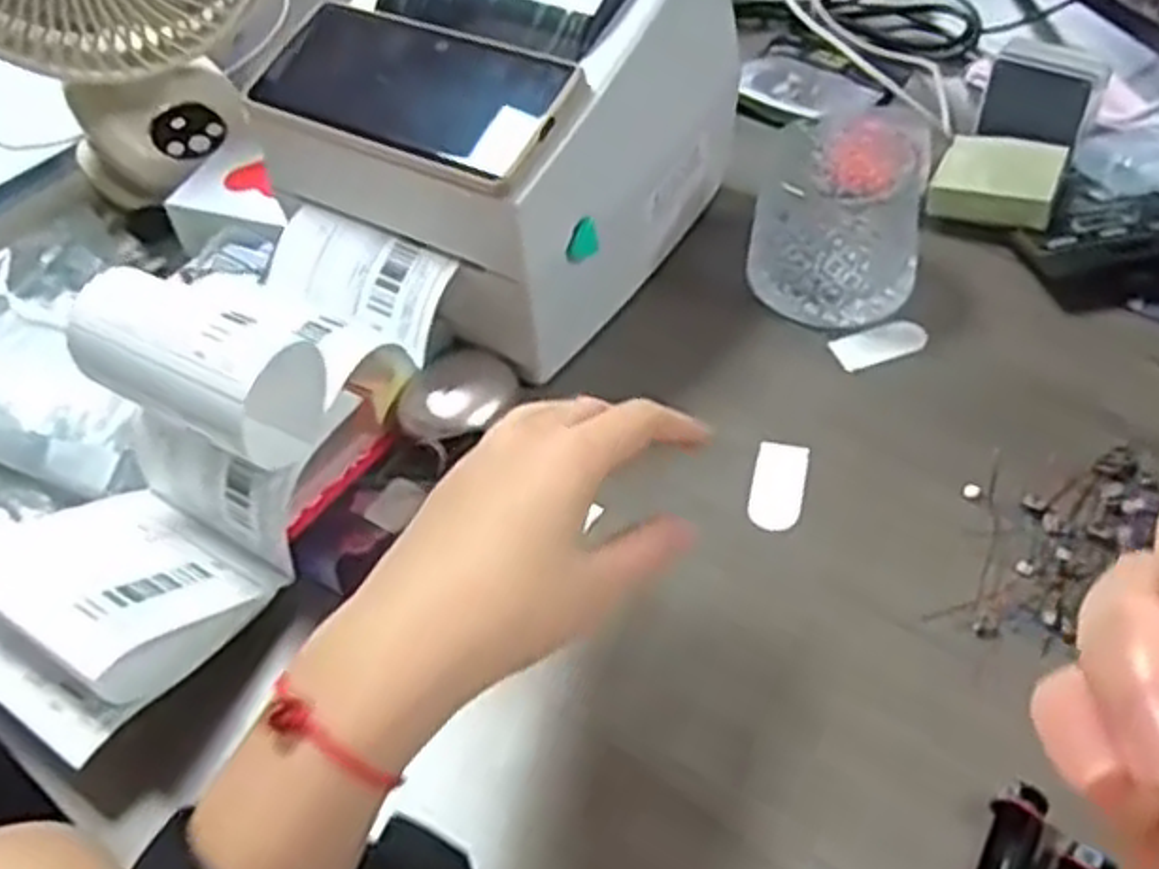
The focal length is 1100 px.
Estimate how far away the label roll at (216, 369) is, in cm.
46.1
